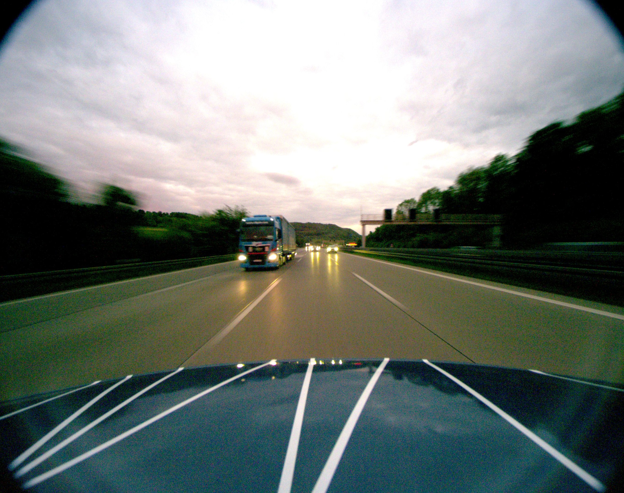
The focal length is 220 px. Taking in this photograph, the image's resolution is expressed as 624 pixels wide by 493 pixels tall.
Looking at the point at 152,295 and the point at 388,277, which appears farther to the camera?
the point at 388,277

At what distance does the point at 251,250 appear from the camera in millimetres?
14113

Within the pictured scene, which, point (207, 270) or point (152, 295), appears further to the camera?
point (207, 270)

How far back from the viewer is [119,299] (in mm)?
7525

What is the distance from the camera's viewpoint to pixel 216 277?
12.4 m

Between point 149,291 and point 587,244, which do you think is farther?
point 587,244

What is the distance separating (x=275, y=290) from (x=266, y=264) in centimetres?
595

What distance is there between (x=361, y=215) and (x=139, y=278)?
33.1 m

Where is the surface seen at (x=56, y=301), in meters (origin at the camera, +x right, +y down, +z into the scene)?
(-8.77, 1.78, 7.48)

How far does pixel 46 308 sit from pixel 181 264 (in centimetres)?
1123

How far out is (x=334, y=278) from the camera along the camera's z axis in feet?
35.5

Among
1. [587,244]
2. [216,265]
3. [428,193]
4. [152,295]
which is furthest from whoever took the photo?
[428,193]

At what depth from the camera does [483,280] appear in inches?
357

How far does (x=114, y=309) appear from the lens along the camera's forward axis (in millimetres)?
6249

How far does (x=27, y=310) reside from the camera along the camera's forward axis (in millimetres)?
6336

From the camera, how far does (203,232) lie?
27521mm

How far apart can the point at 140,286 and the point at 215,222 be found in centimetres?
2573

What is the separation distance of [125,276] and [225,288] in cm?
706

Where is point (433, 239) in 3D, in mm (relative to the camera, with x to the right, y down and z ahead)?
(32812, -2579, 59656)

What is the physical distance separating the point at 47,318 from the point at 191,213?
25.8 meters

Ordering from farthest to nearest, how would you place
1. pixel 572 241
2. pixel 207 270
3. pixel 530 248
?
pixel 530 248 > pixel 572 241 > pixel 207 270

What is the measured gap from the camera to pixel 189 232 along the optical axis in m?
27.4

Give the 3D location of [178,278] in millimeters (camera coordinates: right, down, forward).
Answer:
(-7749, 1667, 12577)
